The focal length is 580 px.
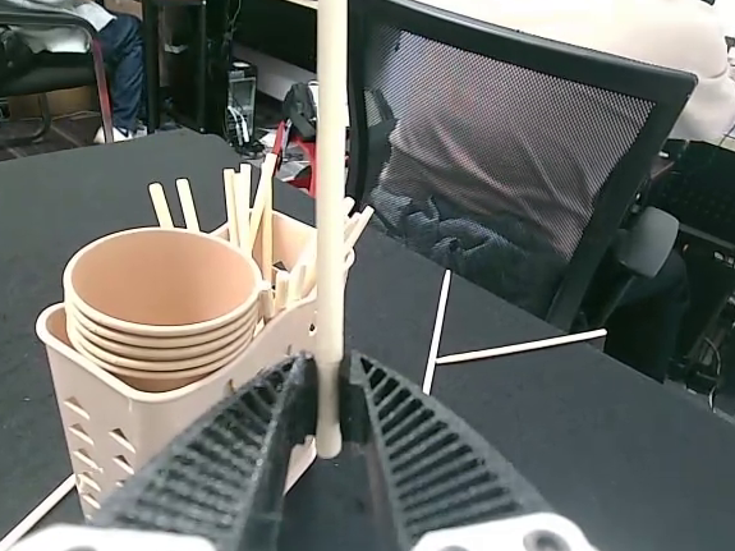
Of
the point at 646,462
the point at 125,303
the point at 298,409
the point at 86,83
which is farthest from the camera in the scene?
the point at 86,83

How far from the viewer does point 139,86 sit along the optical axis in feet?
7.347

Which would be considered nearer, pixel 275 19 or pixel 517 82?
pixel 517 82

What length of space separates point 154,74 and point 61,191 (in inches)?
71.68

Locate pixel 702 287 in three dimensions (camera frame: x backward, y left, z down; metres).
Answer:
(-1.607, -0.916, 0.031)

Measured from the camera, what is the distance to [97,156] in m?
0.693

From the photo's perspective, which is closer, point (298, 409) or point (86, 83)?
point (298, 409)

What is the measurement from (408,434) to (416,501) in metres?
0.016

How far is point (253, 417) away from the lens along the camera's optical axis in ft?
0.360

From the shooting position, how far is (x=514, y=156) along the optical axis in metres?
0.809

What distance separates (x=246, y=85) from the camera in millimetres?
2468

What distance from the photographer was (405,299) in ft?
1.835

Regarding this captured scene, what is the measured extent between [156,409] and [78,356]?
3.7 centimetres

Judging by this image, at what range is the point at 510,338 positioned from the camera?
0.536 metres

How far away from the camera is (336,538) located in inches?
13.71

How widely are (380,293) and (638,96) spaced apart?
1.253 ft

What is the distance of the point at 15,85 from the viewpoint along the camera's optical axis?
5.996ft

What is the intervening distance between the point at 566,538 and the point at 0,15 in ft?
6.910

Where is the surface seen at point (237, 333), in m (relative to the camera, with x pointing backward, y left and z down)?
(-0.224, 0.050, 0.022)

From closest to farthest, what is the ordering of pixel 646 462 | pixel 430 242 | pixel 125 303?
pixel 125 303, pixel 646 462, pixel 430 242

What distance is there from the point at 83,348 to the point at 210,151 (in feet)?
1.915

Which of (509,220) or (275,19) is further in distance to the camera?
(275,19)

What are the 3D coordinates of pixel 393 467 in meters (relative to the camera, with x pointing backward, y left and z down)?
(-0.098, -0.004, 0.032)
